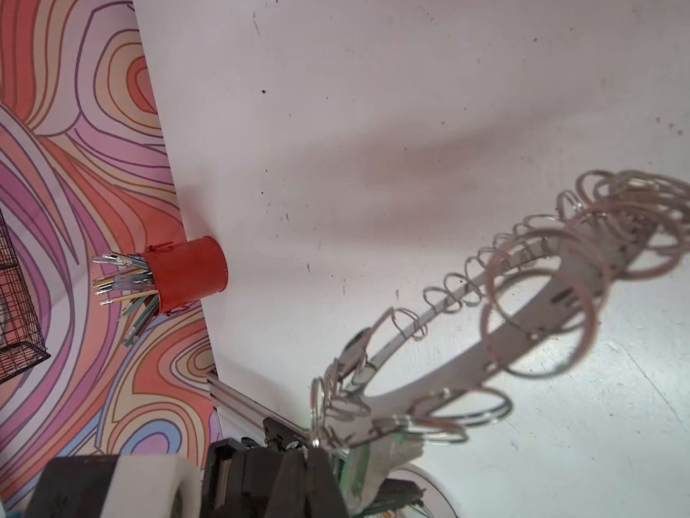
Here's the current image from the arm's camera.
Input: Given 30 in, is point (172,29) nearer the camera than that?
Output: Yes
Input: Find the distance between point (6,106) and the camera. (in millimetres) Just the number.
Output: 491
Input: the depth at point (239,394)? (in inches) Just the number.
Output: 25.7
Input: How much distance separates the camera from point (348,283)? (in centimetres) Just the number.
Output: 40.3
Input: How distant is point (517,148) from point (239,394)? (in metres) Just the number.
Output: 0.587
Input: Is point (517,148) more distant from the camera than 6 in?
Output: Yes
